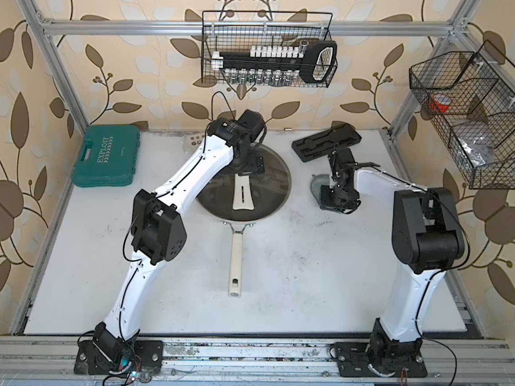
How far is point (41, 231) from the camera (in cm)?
99.8
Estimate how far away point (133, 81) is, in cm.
109.3
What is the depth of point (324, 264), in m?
0.911
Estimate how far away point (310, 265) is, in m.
0.903
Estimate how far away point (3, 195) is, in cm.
80.5
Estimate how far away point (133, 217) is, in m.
0.601
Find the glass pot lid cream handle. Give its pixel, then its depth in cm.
(238, 199), 87.1 cm
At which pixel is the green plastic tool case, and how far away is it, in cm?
(110, 153), 109.2 cm
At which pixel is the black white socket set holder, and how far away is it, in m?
(262, 65), 0.872 m
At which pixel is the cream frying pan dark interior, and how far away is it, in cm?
(238, 219), 87.6 cm
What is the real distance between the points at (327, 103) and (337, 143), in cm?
15.0
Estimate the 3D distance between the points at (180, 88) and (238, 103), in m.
0.214
